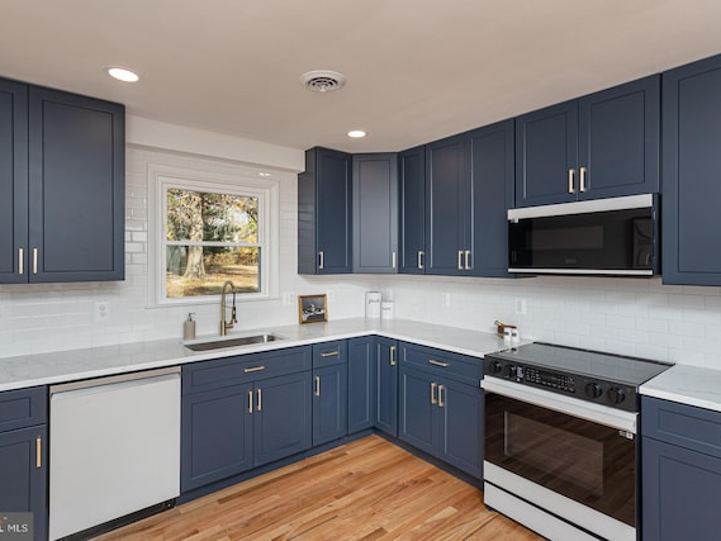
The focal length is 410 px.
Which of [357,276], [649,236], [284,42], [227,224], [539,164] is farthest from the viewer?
[357,276]

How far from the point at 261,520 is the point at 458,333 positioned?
1.83 meters

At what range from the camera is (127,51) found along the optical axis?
1.81m

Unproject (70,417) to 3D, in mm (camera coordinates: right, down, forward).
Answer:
(-1463, 740, 2036)

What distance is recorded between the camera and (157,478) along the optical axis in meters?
2.32

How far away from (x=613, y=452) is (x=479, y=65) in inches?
76.1

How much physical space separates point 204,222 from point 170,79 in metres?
1.27

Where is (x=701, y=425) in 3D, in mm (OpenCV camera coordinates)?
(1418, 644, 1746)

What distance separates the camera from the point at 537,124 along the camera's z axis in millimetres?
2582

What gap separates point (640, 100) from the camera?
85.0 inches

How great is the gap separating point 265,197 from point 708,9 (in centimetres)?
288

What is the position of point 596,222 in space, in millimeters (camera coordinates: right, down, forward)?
(1285, -263, 2275)

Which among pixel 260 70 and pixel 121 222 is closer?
pixel 260 70

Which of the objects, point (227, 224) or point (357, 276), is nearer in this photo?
point (227, 224)

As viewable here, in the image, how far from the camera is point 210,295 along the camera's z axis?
3.21 m

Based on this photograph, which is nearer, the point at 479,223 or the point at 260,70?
the point at 260,70

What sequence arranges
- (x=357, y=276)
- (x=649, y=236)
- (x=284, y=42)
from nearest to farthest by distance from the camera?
(x=284, y=42)
(x=649, y=236)
(x=357, y=276)

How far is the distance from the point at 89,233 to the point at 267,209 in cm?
143

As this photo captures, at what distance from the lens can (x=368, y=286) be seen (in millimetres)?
4140

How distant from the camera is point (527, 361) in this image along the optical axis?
7.55 ft

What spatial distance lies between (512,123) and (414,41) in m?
1.23

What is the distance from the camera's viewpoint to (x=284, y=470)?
288cm

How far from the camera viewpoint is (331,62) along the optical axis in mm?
1933
